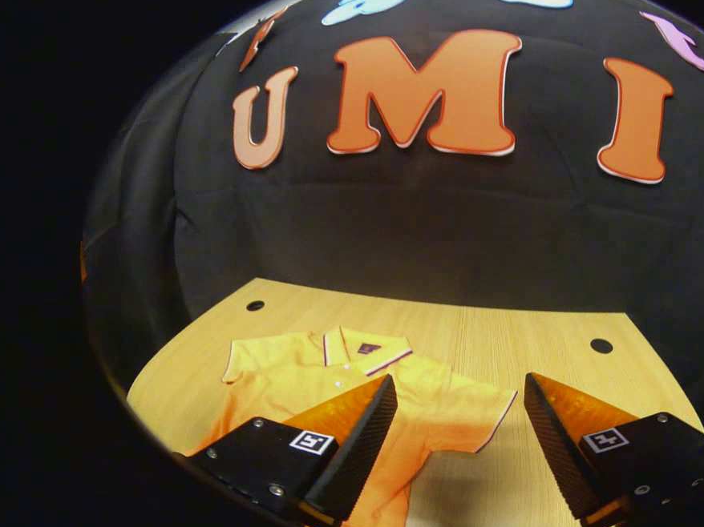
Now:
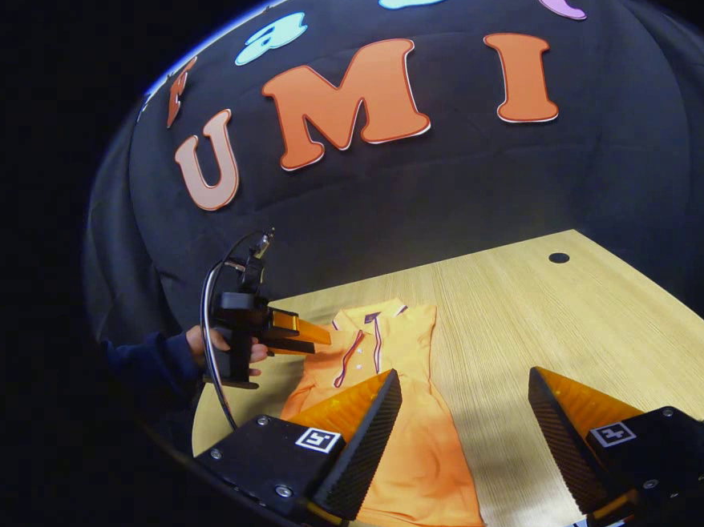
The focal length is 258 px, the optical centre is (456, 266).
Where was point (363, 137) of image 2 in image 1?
[429, 138]
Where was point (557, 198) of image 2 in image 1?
[625, 274]
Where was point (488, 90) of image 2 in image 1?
[595, 124]
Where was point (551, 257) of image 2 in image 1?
[593, 342]
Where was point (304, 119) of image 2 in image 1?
[368, 98]
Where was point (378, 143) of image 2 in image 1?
[444, 151]
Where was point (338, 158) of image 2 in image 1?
[393, 155]
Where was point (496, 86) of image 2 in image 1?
[605, 122]
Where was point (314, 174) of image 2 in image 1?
[360, 165]
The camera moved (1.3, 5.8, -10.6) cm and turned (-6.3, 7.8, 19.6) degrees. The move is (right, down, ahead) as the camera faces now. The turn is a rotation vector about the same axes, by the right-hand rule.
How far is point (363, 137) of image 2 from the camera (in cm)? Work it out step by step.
Match in image 1: (429, 138)
Lens distortion: too large to triangulate
Depth ~ 45.7 cm
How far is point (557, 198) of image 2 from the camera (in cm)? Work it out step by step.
Match in image 1: (625, 274)
Lens distortion: too large to triangulate
Depth ~ 64.3 cm
